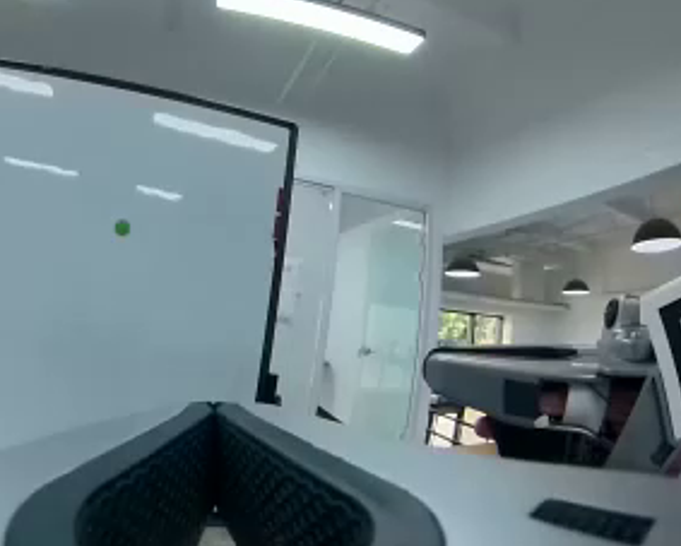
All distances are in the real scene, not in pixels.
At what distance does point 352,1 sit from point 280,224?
7.615ft

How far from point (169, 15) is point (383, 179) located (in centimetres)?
229.0

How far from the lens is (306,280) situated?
2.924m

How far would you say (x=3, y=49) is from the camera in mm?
1911

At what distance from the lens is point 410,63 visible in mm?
2876

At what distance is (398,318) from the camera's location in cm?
348.9

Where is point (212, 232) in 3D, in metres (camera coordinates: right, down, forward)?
(-0.254, -0.080, 0.696)

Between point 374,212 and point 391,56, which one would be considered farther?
point 374,212

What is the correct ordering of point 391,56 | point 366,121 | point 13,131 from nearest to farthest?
point 13,131
point 391,56
point 366,121

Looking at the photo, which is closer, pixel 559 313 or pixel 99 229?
pixel 99 229

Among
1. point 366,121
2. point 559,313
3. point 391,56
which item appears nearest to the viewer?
point 391,56

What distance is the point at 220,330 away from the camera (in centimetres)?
69.9

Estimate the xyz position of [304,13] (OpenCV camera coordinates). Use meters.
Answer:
(-0.114, -1.353, 1.632)

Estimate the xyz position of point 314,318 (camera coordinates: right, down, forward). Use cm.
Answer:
(-20.4, 36.9, 295.8)

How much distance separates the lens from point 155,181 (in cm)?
63.8

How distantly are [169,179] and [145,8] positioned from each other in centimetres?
248.7

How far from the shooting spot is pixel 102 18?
6.524ft

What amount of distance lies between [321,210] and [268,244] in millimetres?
2293

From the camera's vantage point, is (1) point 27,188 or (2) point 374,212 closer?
(1) point 27,188

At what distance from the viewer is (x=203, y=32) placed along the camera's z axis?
233.4 cm

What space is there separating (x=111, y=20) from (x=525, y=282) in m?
5.536

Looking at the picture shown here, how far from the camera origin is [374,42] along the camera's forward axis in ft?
6.188

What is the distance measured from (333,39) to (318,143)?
2.832 ft
